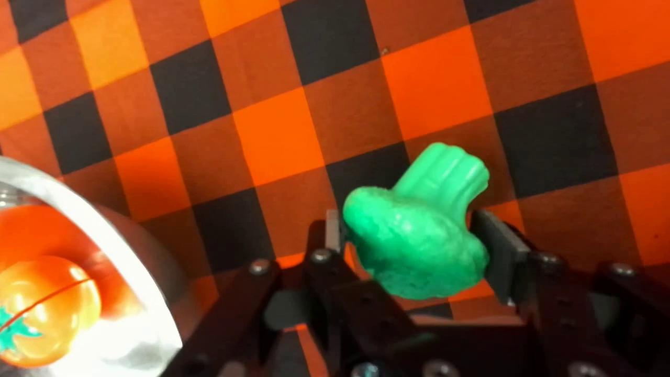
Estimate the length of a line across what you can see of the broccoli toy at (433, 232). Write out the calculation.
Actual size ≈ 4.8 cm
Edge pixels: (401, 177), (466, 289)
Size in the image = √((466 - 401)² + (289 - 177)²) = 129 px
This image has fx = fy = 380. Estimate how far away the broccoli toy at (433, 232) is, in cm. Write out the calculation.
Distance = focal length × actual size / size in the image = 380 × 4.8 / 129 = 14.1 cm
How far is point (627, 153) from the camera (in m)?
0.159
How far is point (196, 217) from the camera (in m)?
0.214
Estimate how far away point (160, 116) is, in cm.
21.1
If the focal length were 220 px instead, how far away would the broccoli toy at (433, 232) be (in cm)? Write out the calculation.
Distance = focal length × actual size / size in the image = 220 × 4.8 / 129 = 8.2 cm
